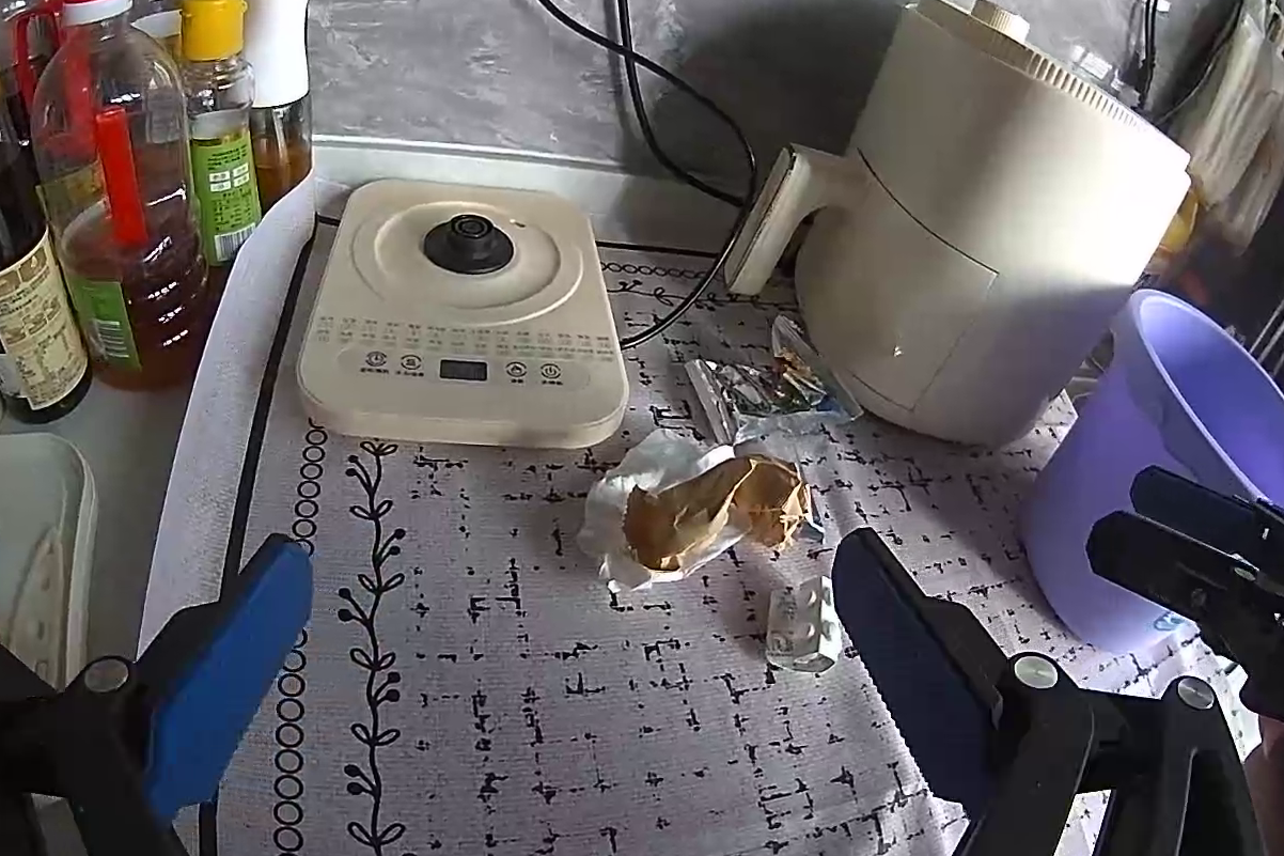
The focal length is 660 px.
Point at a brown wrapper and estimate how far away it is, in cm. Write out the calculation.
Position in the image: (756, 492)
Edges: (625, 532), (805, 491)
Span in pixels = √((805 - 625)² + (532 - 491)²) = 185 px
Real span ≈ 7.8 cm
Distance from the camera = focal length · real span / span in pixels = 660 · 7.8 / 185 = 27.8 cm
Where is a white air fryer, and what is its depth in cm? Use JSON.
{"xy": [993, 207], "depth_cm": 29.0}
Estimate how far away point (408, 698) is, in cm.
22.7
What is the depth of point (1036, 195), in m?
0.275
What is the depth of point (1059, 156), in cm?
25.8
